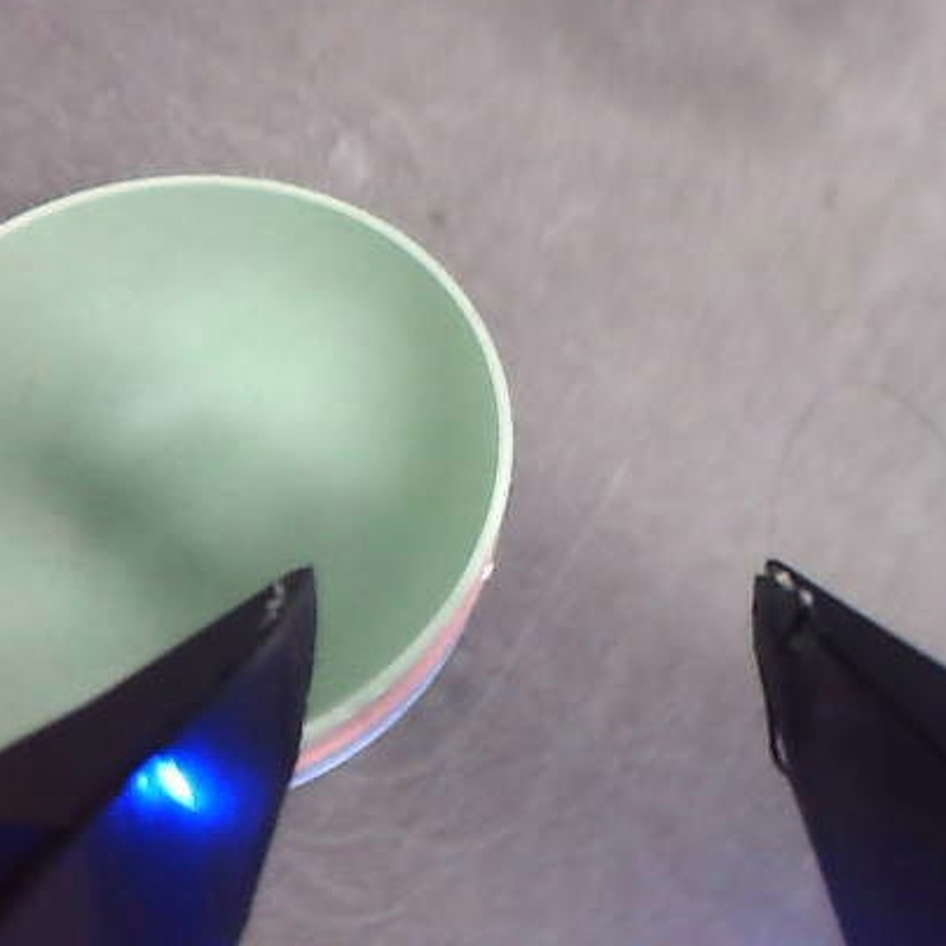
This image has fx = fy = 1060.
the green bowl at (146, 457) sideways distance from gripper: Left: 11.0 cm
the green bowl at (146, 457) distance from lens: 29.9 cm
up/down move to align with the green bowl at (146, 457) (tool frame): Down: 5.2 cm
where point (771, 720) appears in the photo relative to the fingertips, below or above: Below
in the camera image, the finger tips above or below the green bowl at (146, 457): Below
